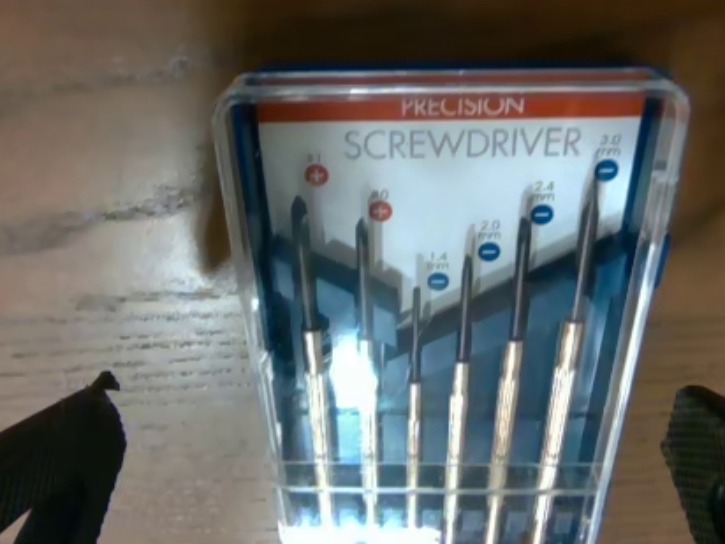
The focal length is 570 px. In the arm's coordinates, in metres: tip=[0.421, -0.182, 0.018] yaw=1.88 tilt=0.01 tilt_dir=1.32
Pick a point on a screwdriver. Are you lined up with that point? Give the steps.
Screwdriver: at (572, 335)
Going straight down, the gripper lands at: (387, 350)
Gap right in the picture ≈ 0.036 m
Gap up in the picture ≈ 0.004 m
Picture right, in the arm's axes = (cos(yaw), sin(yaw)) = (cos(1.88), sin(1.88)) = (-0.304, 0.953)
Picture up, in the arm's axes = (-sin(yaw), cos(yaw)) = (-0.953, -0.304)
Move = gap right × picture right + gap up × picture up = 0.036 × (-0.304, 0.953) + 0.004 × (-0.953, -0.304) = (-0.015, 0.033) m
Target = tip + move = (0.421, -0.182) + (-0.015, 0.033) = (0.406, -0.149) m
Distance to move = √((-0.015)² + 0.033²) = 0.036 m
Lined up (within 0.02 m)? 0.036 ≥ 0.02, so no
